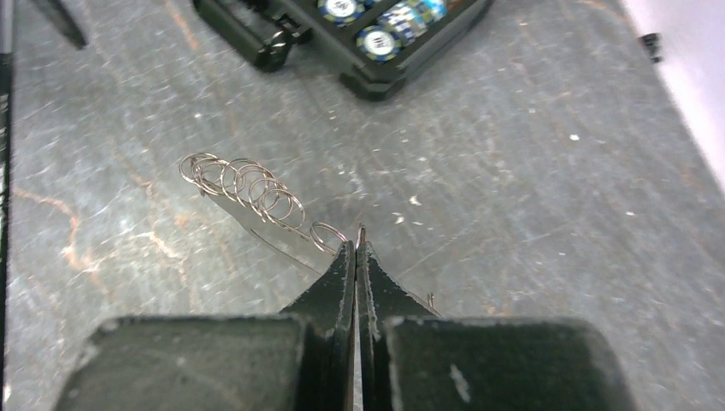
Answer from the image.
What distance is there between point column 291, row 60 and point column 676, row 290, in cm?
Roughly 45.6cm.

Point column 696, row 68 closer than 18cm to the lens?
Nope

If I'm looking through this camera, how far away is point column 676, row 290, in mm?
Around 364mm.

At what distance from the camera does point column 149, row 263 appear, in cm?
It's about 31.3cm away.

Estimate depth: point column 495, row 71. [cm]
The camera is 42.0cm from point column 495, row 71.

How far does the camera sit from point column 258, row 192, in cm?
About 34.4cm from the camera.

